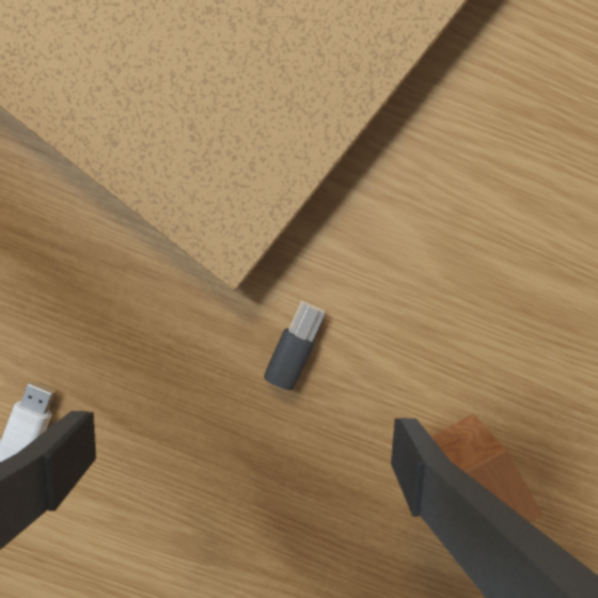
please estimate depth for the spot at <355, 450>
I need it in cm.
Answer:
Approximately 21.7 cm
What depth does the camera see the cube at <487, 463> at in cm?
Answer:
Approximately 18.0 cm
Can you tell how far the plug at <294, 347> is from the camera in cm?
Answer:
Approximately 19.6 cm
From the camera, how far is the USB stick at <27, 419> in cm?
Answer:
Approximately 20.5 cm
ok so the spot at <130, 117> and the spot at <158, 303>, which one is further away from the camera in this shot
Answer:
The spot at <158, 303>
depth check: the spot at <457, 66> beyond the spot at <128, 435>?
Answer:
No
What's the depth of the spot at <460, 73> in this frame in cm?
Answer:
Approximately 18.8 cm
Range to the spot at <588, 30> in cm?
Answer:
Approximately 18.5 cm
